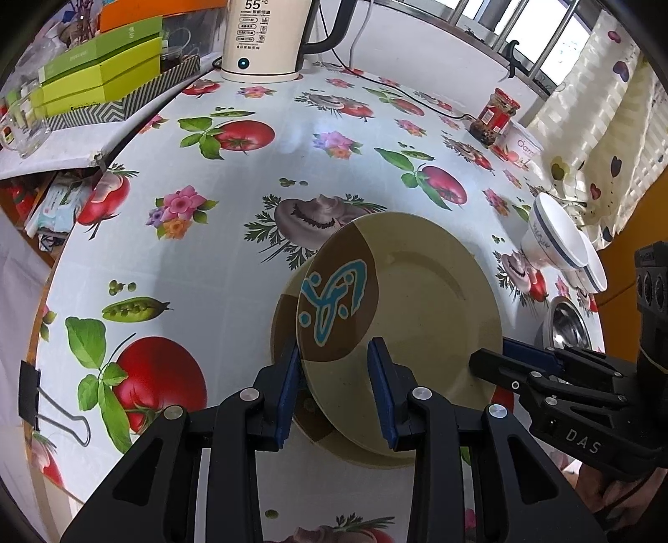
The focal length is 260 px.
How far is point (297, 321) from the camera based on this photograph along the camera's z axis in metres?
0.114

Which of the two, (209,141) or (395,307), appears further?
(209,141)

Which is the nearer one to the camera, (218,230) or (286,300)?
(286,300)

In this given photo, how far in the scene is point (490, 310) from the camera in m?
0.162

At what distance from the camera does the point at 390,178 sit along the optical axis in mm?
256

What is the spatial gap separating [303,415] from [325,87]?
46.8 centimetres

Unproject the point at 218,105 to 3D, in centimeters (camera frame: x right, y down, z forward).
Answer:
(-14.9, -22.9, 25.6)

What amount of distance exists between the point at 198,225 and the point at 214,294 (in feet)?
0.197

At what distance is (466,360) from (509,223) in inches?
9.97

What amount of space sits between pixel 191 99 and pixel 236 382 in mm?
368

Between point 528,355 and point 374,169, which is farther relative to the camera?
point 374,169

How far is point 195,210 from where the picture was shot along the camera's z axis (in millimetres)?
179

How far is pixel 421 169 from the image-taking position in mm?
285

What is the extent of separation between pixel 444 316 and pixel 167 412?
0.159m

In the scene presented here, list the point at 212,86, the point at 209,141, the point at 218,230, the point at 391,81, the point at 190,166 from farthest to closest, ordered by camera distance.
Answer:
the point at 391,81 → the point at 212,86 → the point at 209,141 → the point at 190,166 → the point at 218,230

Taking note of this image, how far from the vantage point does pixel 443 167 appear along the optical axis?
306mm

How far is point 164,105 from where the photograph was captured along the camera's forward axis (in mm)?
281

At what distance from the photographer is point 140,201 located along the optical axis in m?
0.169

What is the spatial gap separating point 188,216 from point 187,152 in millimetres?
91

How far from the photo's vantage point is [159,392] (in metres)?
0.118

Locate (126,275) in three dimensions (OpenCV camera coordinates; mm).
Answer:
(-149, -4, 141)

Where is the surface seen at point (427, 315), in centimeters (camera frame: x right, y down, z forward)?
(6.0, 2.2, 15.4)

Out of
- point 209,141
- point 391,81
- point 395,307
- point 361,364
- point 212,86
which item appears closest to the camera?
point 361,364
